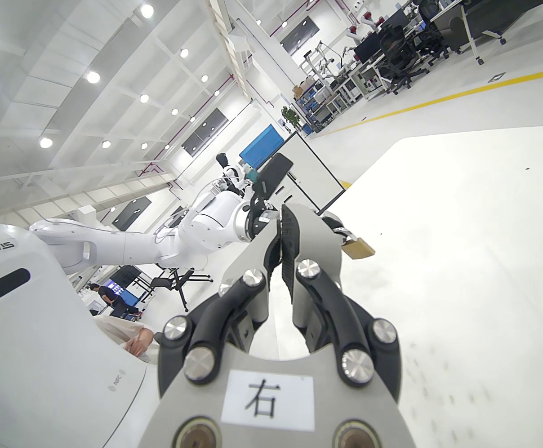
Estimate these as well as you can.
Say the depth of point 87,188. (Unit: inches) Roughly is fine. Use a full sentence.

The depth of point 87,188 is 193 in.

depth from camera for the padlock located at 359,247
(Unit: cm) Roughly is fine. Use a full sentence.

The padlock located at 359,247 lies at roughly 32 cm from the camera.

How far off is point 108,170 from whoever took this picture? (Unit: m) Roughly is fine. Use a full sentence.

Seen from the camera, point 108,170 lies at a depth of 5.03 m.

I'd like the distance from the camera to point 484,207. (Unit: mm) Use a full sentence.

Point 484,207 sits 293 mm from the camera.

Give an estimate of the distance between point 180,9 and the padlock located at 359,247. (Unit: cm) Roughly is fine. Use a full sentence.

Measured in 3D, the distance from point 180,9 to the padlock located at 359,247 is 504 cm.

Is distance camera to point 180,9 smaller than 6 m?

Yes.

